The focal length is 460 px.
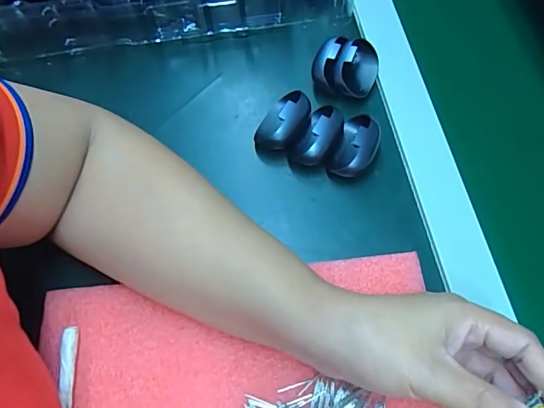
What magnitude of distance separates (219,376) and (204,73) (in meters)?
0.267

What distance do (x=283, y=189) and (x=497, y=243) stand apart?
0.587 metres

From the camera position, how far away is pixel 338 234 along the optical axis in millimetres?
352

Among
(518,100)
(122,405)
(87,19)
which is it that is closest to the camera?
(122,405)

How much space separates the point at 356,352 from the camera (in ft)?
0.809

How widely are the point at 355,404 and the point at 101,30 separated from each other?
0.365 meters

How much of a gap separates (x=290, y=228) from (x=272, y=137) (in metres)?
0.074

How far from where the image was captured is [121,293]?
1.084ft

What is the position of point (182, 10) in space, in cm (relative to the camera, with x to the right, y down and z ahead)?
(-8.0, -17.4, 40.9)

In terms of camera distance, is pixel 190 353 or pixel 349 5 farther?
pixel 349 5

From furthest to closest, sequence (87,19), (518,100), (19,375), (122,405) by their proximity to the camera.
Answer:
(518,100)
(87,19)
(122,405)
(19,375)

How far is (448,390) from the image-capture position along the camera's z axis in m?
0.232

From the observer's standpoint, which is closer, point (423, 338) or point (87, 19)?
point (423, 338)

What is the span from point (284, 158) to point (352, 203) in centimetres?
6.7

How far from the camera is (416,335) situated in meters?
0.245

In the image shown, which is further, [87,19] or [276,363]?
[87,19]

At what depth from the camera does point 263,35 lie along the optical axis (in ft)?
1.435

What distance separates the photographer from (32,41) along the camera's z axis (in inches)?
16.44

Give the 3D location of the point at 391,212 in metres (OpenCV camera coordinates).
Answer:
(0.096, 0.006, 0.363)

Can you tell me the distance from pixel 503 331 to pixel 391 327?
2.53 inches

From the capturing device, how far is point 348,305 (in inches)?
10.26

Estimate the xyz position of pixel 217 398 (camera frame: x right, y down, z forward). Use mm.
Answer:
(-34, 122, 299)

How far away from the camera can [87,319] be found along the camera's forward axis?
323mm
